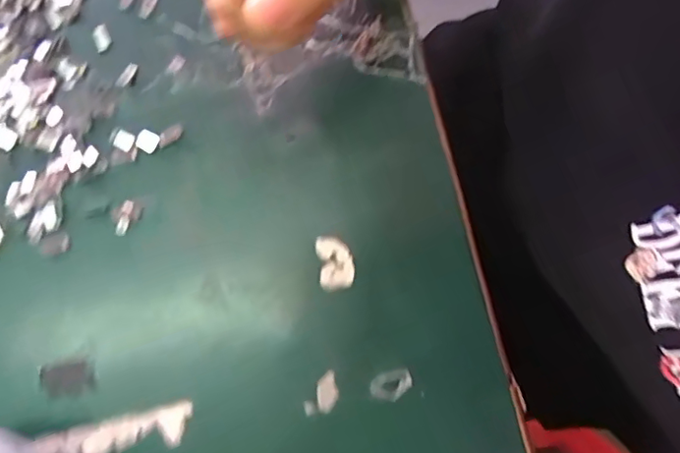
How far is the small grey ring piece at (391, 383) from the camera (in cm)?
28.2
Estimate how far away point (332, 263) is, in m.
0.295
